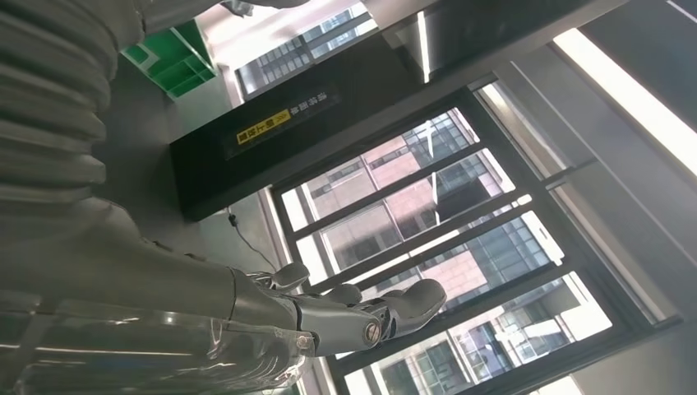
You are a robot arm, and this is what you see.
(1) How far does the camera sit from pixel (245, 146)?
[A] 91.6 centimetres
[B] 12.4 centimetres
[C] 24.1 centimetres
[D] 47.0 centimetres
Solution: [D]
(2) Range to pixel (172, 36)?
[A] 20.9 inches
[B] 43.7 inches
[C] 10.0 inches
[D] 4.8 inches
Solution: [A]
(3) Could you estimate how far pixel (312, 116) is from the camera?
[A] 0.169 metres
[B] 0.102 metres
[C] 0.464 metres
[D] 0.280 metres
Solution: [C]
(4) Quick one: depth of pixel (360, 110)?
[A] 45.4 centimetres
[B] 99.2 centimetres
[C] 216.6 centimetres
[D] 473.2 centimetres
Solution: [A]
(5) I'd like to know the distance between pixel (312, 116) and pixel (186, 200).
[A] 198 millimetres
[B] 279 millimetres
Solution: [A]
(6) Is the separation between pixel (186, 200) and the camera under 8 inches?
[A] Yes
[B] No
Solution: [B]
